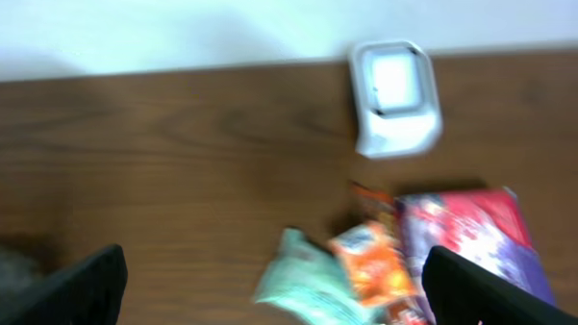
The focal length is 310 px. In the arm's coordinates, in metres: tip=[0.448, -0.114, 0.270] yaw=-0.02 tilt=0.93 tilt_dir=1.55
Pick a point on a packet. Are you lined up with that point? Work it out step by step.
Packet: at (363, 247)
Going straight down, the gripper lands at: (269, 296)
Error right in the picture: about 0.093 m
Error up in the picture: about 0.044 m
Picture right, in the arm's axes = (cos(yaw), sin(yaw)) = (cos(-0.02), sin(-0.02)) = (1.000, -0.020)
Picture up, in the arm's axes = (-sin(yaw), cos(yaw)) = (0.020, 1.000)
Move = error right * picture right + error up * picture up = 0.093 * (1.000, -0.020) + 0.044 * (0.020, 1.000) = (0.094, 0.042) m
Goal = tip + move = (0.448, -0.114) + (0.094, 0.042) = (0.542, -0.072) m
Length of the move = sqrt(0.094^2 + 0.042^2) = 0.103 m
Lined up (within 0.02 m)? 0.103 >= 0.02, so no
